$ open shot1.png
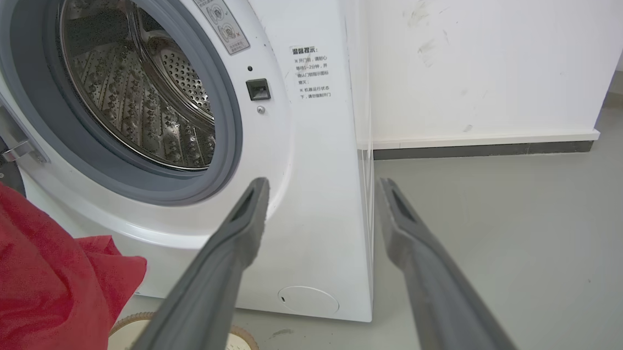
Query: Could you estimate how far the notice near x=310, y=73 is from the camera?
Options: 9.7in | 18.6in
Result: 9.7in
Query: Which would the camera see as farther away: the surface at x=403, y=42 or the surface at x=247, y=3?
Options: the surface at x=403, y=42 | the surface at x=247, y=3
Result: the surface at x=403, y=42
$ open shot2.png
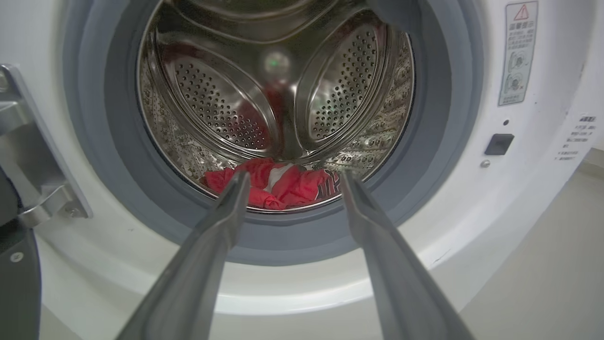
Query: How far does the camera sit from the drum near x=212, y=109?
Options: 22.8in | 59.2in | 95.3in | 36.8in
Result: 22.8in
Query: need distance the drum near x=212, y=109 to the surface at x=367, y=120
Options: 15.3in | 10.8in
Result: 15.3in
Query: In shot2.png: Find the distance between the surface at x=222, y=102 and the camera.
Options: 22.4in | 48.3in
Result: 22.4in
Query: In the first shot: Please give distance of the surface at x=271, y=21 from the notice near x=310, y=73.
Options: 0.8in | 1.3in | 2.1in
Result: 2.1in
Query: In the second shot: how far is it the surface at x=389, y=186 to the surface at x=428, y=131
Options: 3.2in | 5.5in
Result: 3.2in
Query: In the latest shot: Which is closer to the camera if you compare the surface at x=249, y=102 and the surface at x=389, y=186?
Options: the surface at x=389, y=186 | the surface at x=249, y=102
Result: the surface at x=389, y=186
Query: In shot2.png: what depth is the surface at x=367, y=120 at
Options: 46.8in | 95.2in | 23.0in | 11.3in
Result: 23.0in
